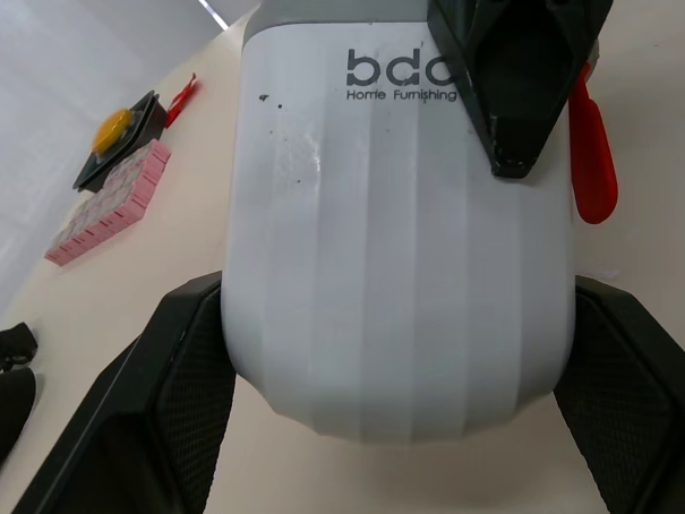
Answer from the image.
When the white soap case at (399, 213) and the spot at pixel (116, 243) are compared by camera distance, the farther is the spot at pixel (116, 243).
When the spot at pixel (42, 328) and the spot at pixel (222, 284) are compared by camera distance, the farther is the spot at pixel (42, 328).
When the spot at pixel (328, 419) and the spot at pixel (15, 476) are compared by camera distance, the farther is the spot at pixel (15, 476).
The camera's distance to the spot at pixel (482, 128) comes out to 7.0 centimeters.
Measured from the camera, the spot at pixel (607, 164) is 8.7 centimeters away.
